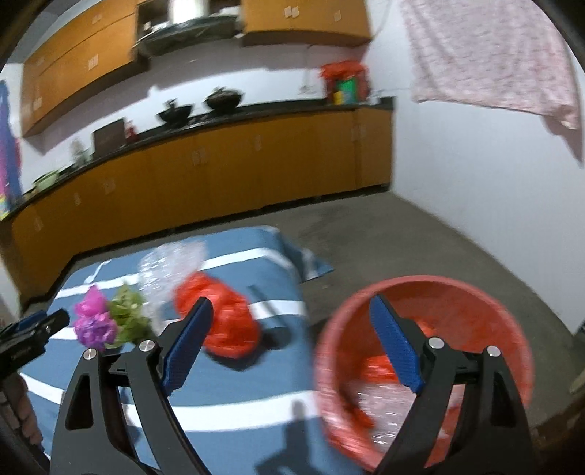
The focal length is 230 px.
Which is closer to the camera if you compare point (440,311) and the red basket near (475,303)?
the red basket near (475,303)
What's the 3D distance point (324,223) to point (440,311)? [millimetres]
1252 millimetres
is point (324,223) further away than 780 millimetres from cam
yes
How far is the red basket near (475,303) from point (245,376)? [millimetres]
317 millimetres
